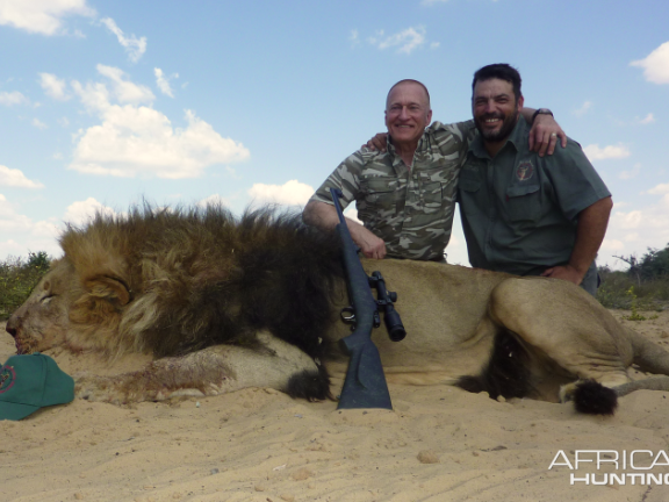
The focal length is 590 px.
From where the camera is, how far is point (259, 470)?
2.00 meters

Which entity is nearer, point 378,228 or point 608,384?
point 608,384

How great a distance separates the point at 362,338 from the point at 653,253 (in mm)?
16052

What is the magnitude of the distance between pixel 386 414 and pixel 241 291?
110 centimetres

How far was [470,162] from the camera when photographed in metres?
4.94

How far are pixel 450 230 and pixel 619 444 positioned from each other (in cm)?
277

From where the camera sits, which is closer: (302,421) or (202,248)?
(302,421)

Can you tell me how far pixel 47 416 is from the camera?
2.66 m

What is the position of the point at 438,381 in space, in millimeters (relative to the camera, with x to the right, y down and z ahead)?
(648, 819, 3769)

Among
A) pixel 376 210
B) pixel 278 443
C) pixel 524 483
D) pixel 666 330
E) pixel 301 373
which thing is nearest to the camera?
pixel 524 483

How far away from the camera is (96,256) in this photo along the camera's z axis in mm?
3405

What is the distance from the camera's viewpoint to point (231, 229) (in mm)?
3617

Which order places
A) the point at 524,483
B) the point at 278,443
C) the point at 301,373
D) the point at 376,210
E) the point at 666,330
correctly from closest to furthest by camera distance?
the point at 524,483 → the point at 278,443 → the point at 301,373 → the point at 376,210 → the point at 666,330

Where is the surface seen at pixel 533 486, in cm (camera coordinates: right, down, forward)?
(62, 74, 190)

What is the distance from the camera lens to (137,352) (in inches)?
134

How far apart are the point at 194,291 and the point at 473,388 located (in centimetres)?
182

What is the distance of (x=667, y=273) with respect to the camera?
15.3m

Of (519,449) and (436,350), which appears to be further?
(436,350)

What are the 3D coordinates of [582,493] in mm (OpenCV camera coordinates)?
(745, 730, 1840)

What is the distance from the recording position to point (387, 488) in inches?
72.0

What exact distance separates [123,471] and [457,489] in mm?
1123

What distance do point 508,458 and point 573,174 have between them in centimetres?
281

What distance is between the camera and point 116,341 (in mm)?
3447
